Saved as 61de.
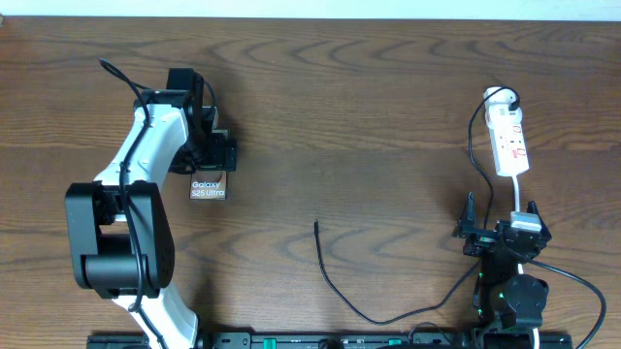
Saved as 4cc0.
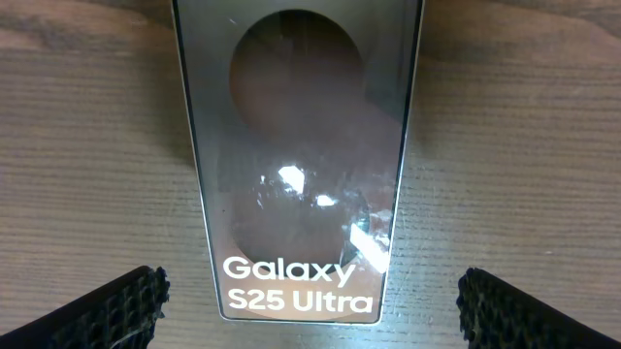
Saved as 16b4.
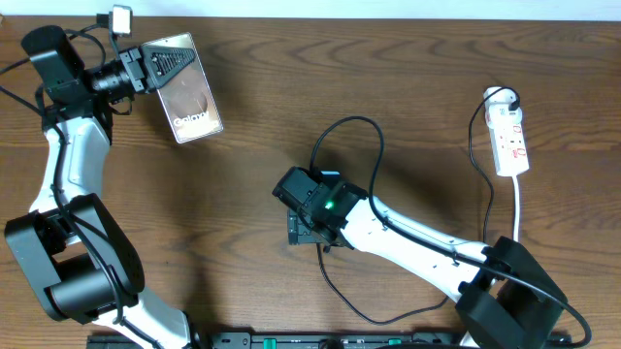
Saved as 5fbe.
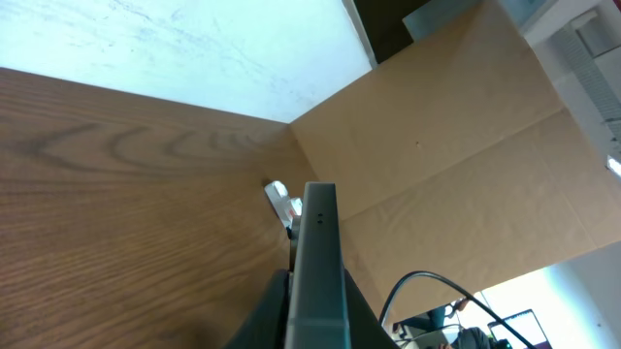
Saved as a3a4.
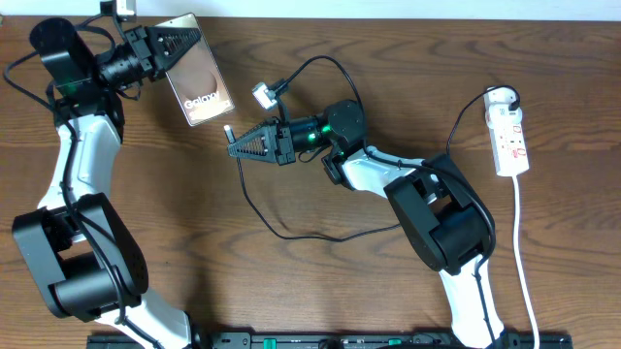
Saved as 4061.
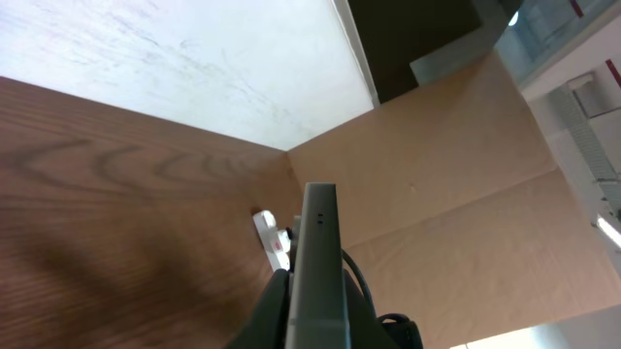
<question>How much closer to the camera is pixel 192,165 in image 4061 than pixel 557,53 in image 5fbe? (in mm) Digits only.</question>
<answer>2100</answer>
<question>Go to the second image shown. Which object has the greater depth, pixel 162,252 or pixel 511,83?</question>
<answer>pixel 162,252</answer>
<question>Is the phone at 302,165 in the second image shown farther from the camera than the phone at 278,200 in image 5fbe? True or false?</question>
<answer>False.</answer>
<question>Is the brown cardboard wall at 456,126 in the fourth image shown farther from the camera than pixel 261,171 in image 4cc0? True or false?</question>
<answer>True.</answer>
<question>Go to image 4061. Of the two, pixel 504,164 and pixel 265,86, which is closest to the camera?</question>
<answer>pixel 265,86</answer>
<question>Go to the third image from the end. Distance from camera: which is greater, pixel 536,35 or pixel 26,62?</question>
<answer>pixel 536,35</answer>
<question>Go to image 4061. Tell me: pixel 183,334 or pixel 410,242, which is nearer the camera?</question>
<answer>pixel 183,334</answer>
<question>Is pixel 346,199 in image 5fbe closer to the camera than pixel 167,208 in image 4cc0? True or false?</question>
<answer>False.</answer>
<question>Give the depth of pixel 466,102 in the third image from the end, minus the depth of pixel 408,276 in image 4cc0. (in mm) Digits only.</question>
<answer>813</answer>
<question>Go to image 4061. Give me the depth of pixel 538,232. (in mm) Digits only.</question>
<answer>906</answer>
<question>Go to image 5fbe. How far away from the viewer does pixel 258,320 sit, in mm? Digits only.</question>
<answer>64</answer>
